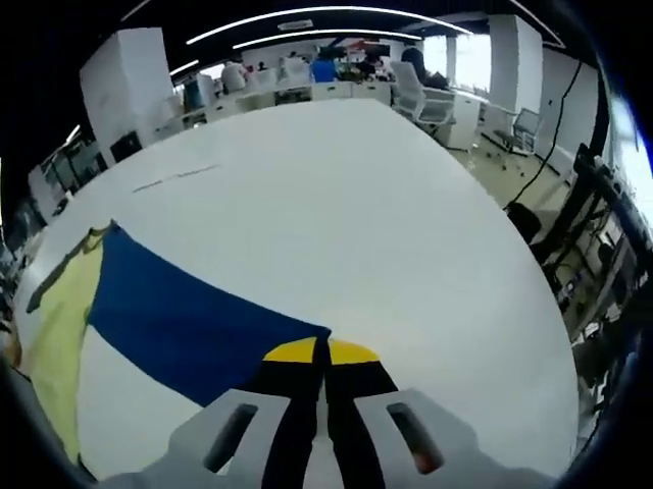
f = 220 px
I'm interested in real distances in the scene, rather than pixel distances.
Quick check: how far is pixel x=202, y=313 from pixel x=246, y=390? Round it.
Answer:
5 inches.
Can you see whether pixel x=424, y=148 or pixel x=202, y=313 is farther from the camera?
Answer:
Pixel x=424, y=148.
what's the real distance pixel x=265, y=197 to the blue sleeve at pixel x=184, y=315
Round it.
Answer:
7 inches.
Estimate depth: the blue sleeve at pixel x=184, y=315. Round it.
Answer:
6 inches.
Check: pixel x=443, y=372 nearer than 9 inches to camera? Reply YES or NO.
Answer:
YES.
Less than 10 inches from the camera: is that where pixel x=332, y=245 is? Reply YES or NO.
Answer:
YES.
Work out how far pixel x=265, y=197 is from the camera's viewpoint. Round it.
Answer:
11 inches.
